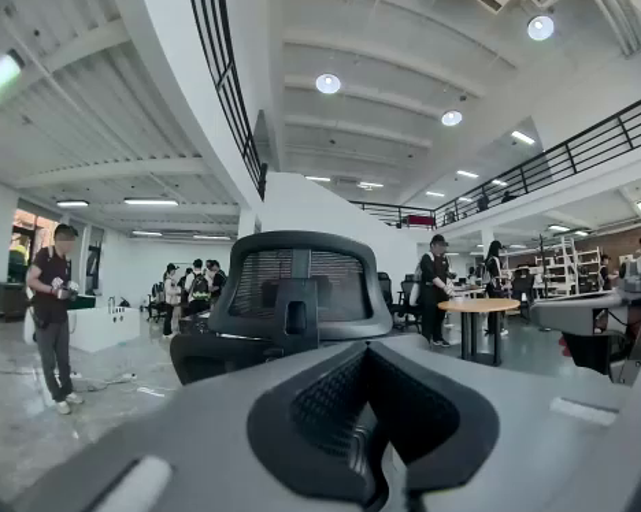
(1) In this picture, how far from the camera is the surface at <266, 195>? No need to be exact.
Solution: 470 cm
(2) Depth of the chair near <306, 293> from the viewer? No need to be exact.
Solution: 31 cm
(3) Which is at a greater distance from the camera, the surface at <307, 225> or the surface at <293, 322>?
Solution: the surface at <307, 225>
(4) So how far away from us is the surface at <191, 166> in this picture? No need to be exact.
Solution: 228 cm
(5) What depth does the camera see the surface at <218, 117> at? No need to be exact.
Solution: 182 cm
